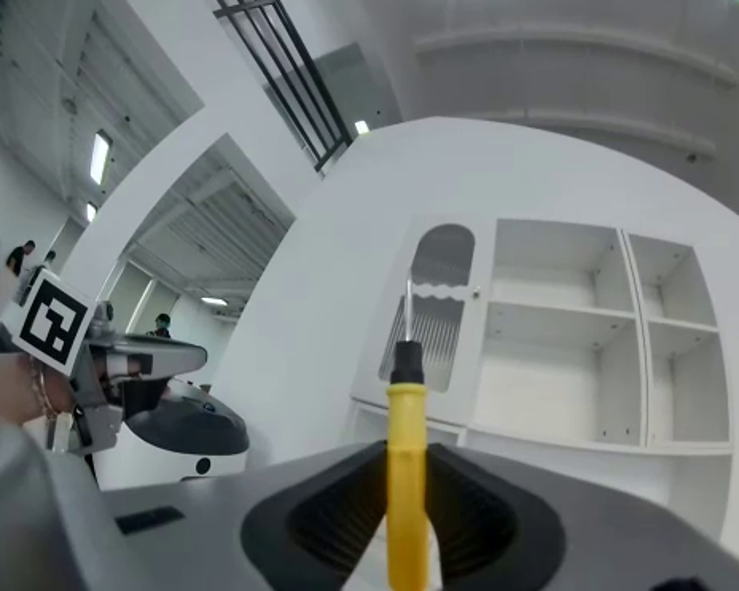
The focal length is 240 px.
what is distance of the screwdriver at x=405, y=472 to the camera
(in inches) 3.6 inches
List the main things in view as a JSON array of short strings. ["hand tool with a metal shaft", "gripper jaws", "cabinet with shelves", "square black-and-white marker", "second gripper device", "person's wrist with a bracelet", "railing", "ceiling lights", "people in the background"]
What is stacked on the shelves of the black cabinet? The cabinet is white, and its open shelves look empty.
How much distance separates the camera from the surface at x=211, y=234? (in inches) 115.3 inches
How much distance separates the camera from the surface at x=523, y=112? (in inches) 127.3 inches
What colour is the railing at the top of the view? Black or dark grey
